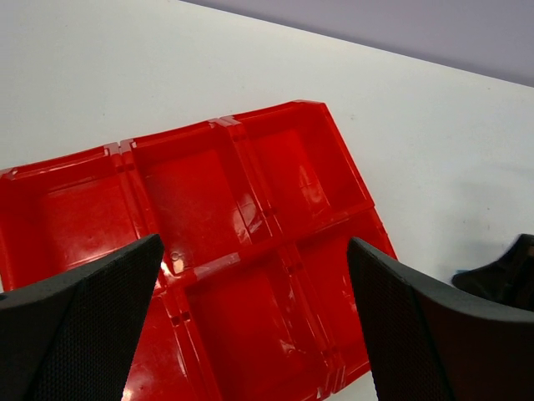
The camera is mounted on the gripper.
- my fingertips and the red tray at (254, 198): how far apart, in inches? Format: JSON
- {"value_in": 8}
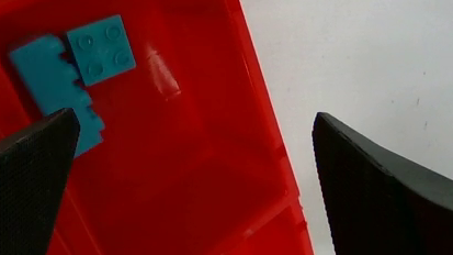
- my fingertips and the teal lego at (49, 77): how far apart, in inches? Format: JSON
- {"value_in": 4}
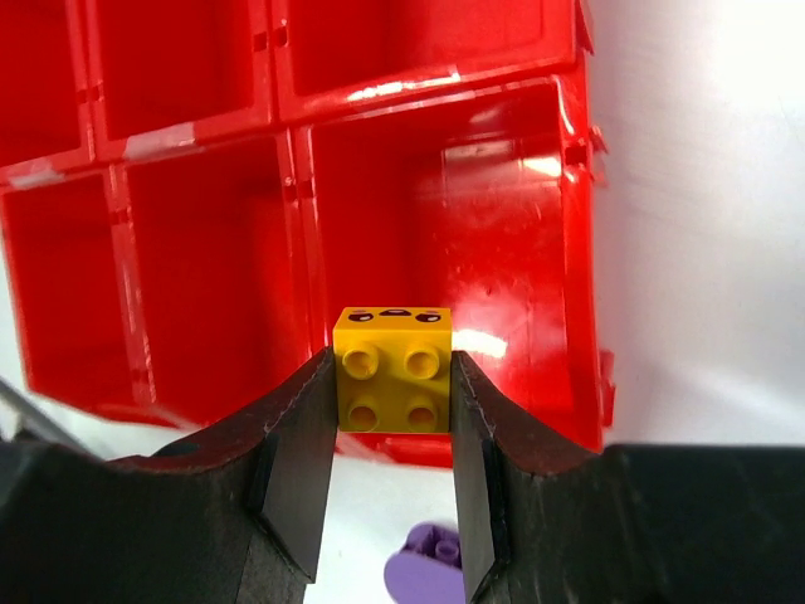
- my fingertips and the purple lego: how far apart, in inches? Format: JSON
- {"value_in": 7}
